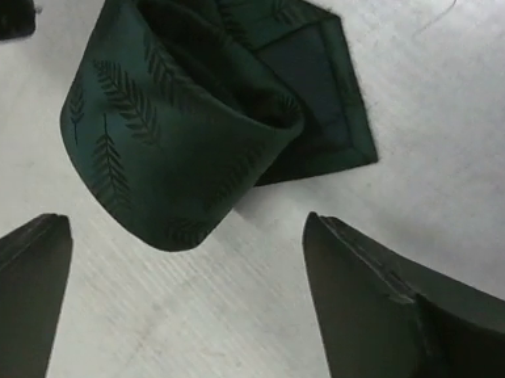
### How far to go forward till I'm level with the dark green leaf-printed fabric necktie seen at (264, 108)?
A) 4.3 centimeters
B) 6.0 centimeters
B)

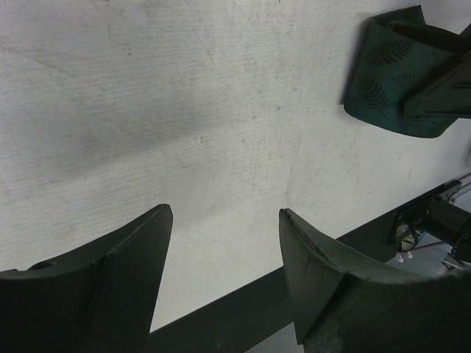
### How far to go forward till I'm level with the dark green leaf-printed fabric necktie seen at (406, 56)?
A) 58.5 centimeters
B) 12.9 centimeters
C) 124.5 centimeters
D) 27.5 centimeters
B)

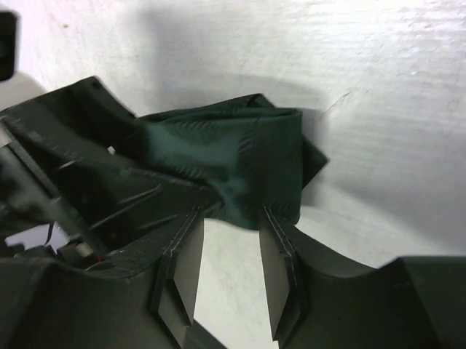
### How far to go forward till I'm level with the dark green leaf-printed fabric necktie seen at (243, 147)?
2.1 centimeters.

